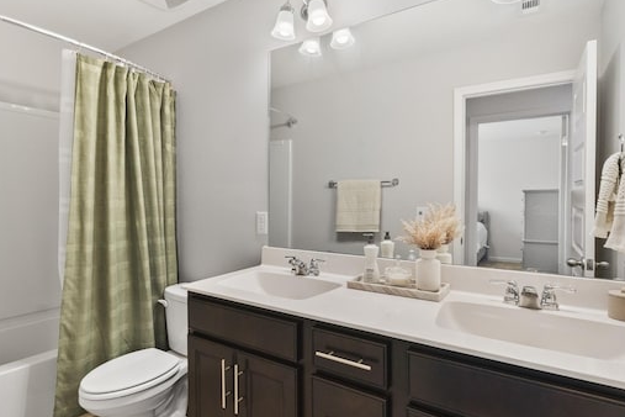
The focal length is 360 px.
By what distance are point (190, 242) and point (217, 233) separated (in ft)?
0.82

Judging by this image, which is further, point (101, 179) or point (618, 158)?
point (101, 179)

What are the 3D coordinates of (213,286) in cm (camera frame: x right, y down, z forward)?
(-42, 33, 146)

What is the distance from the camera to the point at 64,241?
1.74m

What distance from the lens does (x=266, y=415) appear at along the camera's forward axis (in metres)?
1.24

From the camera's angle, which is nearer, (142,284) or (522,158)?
(522,158)

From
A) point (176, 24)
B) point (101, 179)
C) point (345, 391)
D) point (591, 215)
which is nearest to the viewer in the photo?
point (345, 391)

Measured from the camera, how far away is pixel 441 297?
1330 mm

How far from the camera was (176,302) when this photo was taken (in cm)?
201

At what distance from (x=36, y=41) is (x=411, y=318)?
10.0 feet

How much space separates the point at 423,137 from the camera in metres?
1.61

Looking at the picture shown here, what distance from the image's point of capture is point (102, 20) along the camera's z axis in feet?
7.31

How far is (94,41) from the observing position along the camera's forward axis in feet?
8.19

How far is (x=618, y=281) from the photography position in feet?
4.05

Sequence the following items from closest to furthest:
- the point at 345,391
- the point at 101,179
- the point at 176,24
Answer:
the point at 345,391, the point at 101,179, the point at 176,24

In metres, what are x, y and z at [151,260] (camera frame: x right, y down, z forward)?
(-1.00, 0.33, 2.13)

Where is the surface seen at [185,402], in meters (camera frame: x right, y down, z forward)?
(-0.73, 1.10, 1.97)

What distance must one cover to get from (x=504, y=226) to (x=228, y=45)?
1.75 meters

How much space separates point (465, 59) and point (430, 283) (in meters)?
0.92

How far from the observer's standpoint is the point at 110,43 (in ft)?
8.38

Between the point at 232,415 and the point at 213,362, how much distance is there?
0.66 ft

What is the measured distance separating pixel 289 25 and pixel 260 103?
1.38 ft

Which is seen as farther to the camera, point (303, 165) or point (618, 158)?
point (303, 165)
